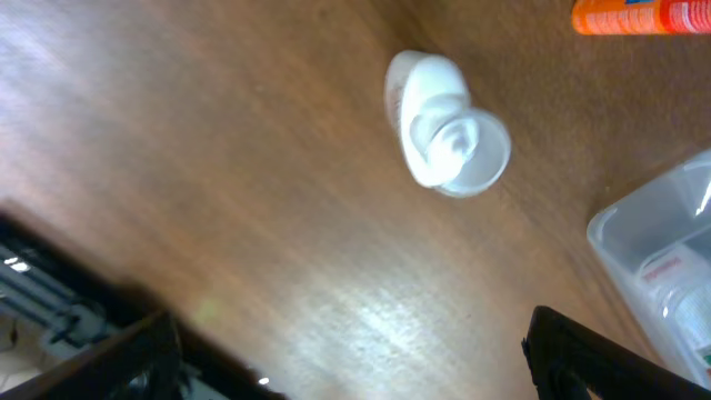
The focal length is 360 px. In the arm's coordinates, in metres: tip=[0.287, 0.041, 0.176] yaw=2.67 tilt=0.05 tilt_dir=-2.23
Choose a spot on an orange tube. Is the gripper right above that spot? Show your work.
Orange tube: at (603, 17)
Spot straight below the gripper: (353, 145)
Error right in the picture ≈ 0.144 m
Error up in the picture ≈ 0.087 m
Picture right, in the arm's axes = (cos(yaw), sin(yaw)) = (cos(2.67), sin(2.67)) = (-0.891, 0.454)
Picture up, in the arm's axes = (-sin(yaw), cos(yaw)) = (-0.454, -0.891)
Move = error right × picture right + error up × picture up = 0.144 × (-0.891, 0.454) + 0.087 × (-0.454, -0.891) = (-0.168, -0.012) m
Goal = tip + move = (0.287, 0.041) + (-0.168, -0.012) = (0.119, 0.029) m
Length of the move = √((-0.168)² + (-0.012)²) = 0.168 m
Lined up (within 0.02 m)? 0.168 ≥ 0.02, so no
